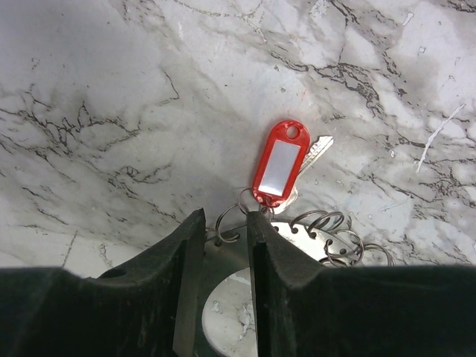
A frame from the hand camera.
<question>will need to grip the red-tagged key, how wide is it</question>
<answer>0.9 in</answer>
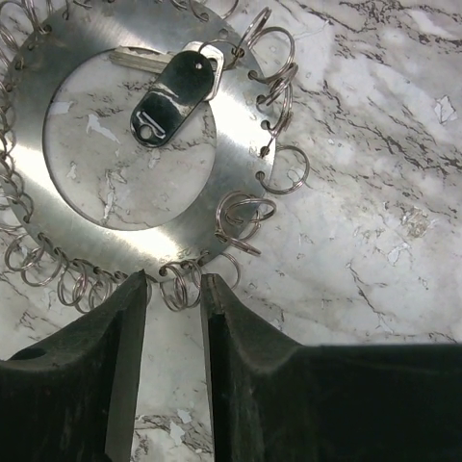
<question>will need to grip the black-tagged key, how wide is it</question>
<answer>0.9 in</answer>
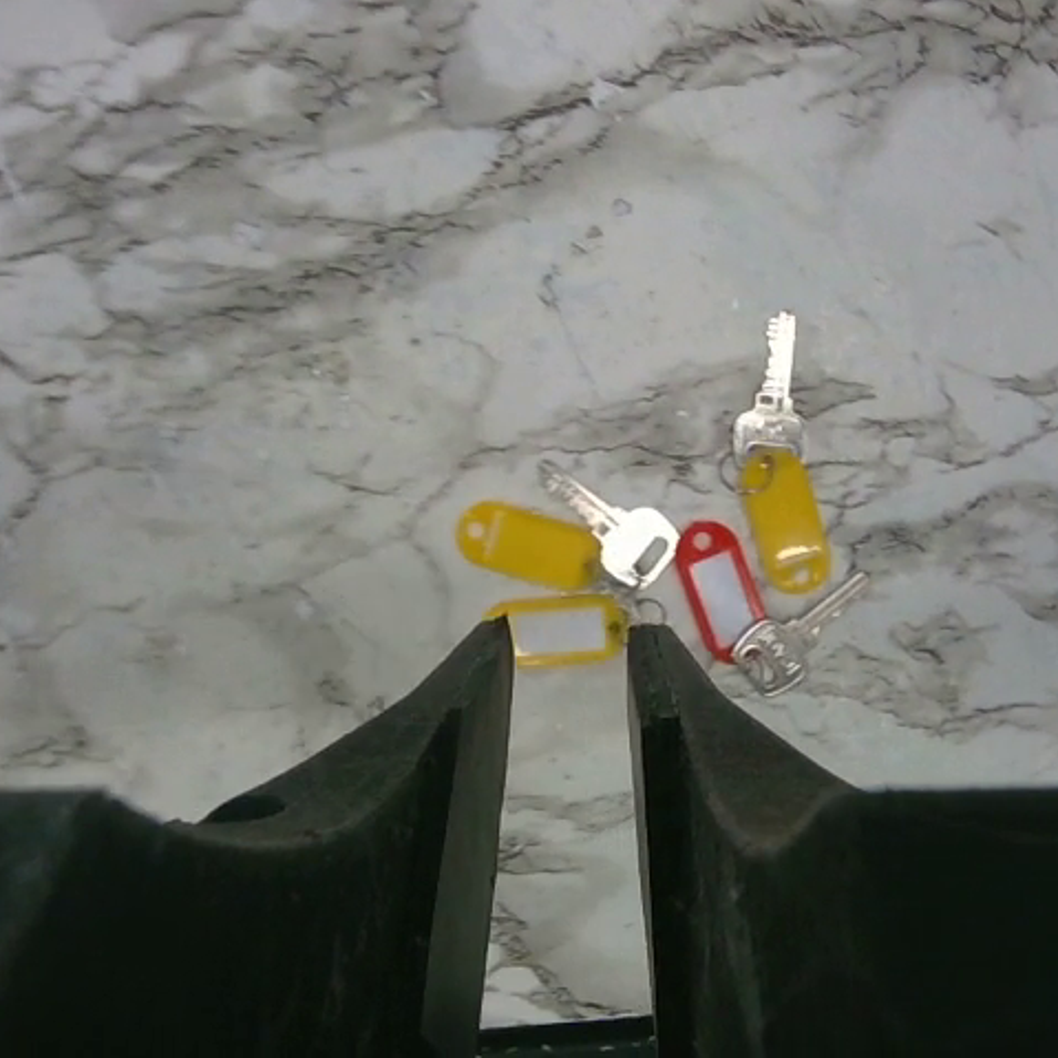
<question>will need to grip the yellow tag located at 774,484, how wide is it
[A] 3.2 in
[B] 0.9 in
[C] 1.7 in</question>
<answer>B</answer>
